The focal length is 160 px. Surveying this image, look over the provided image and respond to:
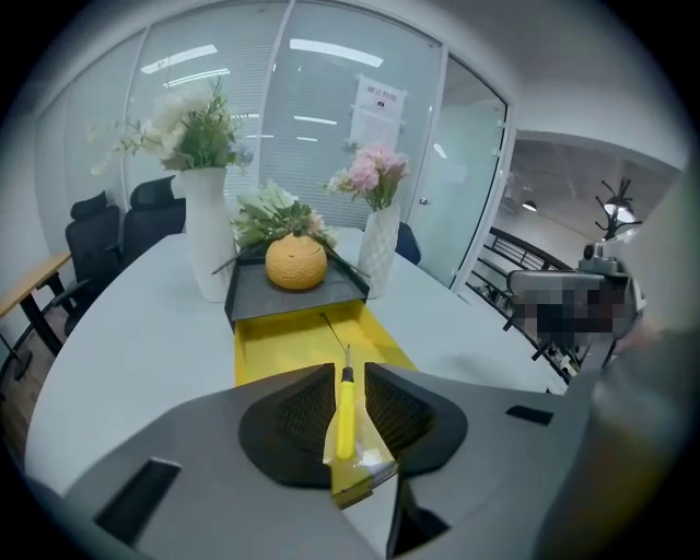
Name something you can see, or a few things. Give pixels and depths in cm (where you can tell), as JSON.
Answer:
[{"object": "screwdriver", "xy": [346, 413]}, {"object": "tall white vase", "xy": [206, 241], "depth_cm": 22.0}]

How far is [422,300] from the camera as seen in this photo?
1.299ft

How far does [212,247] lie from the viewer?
0.230 metres

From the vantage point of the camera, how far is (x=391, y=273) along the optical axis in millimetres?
493

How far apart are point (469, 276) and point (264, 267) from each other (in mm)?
2147

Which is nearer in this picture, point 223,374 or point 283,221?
point 223,374

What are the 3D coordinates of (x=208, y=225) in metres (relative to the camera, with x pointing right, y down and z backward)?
(-0.229, -0.093, -0.214)

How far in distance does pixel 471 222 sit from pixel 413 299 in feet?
5.536

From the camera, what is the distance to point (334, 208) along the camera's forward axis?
1.064 meters

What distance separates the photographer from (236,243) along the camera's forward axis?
270 millimetres

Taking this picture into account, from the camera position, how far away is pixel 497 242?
1503 mm

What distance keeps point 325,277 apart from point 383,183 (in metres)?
0.183

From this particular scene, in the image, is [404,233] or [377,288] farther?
[404,233]

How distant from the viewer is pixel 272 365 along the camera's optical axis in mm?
194

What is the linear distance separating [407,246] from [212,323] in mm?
991

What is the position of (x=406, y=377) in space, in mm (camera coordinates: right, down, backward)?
(29, 48, -73)

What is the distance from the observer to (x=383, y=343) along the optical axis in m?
0.228

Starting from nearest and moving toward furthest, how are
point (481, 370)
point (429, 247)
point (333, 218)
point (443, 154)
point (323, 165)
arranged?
point (481, 370) < point (323, 165) < point (333, 218) < point (443, 154) < point (429, 247)
